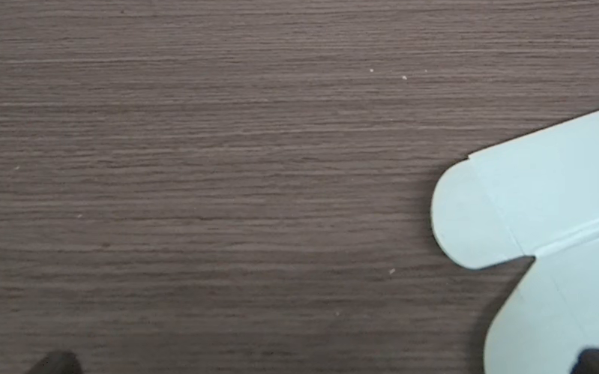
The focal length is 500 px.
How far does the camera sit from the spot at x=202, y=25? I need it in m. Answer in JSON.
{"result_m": 0.244}

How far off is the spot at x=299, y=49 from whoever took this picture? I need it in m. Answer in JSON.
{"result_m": 0.232}

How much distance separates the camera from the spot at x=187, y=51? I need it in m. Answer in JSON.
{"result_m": 0.236}

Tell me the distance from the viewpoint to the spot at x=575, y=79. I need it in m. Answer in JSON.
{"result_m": 0.212}

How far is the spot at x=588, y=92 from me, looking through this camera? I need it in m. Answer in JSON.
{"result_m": 0.208}

